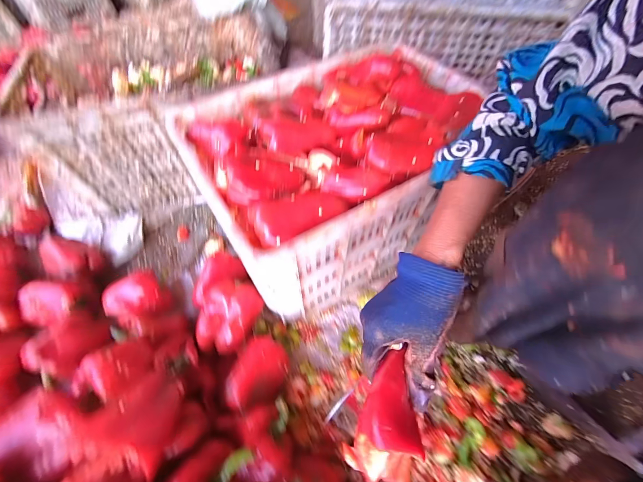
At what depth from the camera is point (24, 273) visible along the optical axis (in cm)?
58.0

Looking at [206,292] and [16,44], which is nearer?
[206,292]

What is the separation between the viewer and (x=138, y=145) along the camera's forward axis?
58.4 centimetres

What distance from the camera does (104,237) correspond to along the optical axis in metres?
0.660

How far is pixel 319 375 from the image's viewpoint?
1.657 feet

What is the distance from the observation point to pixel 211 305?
0.467 metres

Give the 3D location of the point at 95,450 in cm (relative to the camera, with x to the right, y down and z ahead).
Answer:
(-24.1, 22.3, 29.5)

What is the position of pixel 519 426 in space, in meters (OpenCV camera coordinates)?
(0.323, 0.304, 0.454)

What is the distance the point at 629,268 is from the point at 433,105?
1.428 ft

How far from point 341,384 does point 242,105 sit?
0.543 meters

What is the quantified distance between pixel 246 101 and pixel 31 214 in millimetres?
596

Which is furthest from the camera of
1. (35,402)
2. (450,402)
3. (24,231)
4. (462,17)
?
(24,231)

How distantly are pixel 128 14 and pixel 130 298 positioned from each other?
1.602 metres

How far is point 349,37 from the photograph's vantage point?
612 mm

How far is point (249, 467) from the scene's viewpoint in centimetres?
36.5

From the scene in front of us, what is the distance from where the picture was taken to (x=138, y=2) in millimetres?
1471

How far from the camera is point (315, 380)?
0.500m

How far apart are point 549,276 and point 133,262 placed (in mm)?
747

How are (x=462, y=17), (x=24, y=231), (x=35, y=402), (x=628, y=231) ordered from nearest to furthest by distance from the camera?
(x=628, y=231)
(x=35, y=402)
(x=462, y=17)
(x=24, y=231)

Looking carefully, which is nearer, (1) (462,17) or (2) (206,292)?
(2) (206,292)

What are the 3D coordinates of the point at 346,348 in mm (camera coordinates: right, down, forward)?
(48, 208, 536)

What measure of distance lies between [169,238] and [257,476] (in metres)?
0.511

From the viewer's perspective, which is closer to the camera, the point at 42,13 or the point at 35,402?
the point at 35,402
